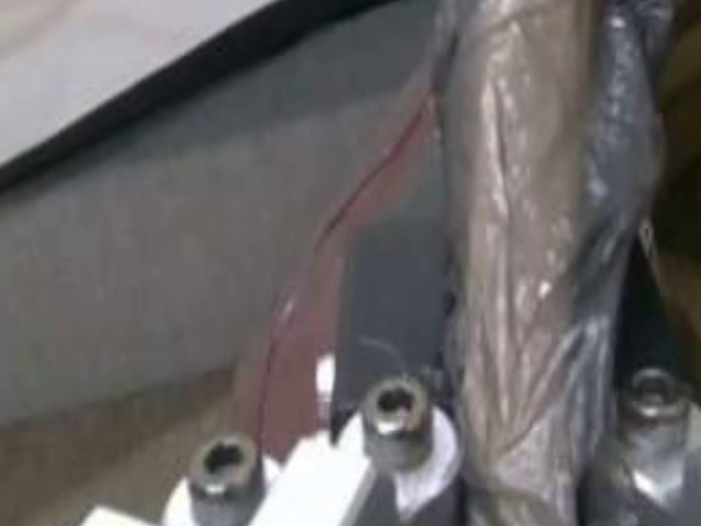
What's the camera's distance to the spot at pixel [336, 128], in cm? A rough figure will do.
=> The camera is 46 cm from the spot at pixel [336, 128].
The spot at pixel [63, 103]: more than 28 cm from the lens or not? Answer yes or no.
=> Yes
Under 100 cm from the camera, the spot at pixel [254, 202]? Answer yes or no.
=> Yes
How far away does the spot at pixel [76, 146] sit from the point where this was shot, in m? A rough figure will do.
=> That's 0.44 m.
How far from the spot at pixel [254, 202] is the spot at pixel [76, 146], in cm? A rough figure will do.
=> Roughly 10 cm.
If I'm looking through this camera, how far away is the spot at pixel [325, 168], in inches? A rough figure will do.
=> Roughly 19 in.
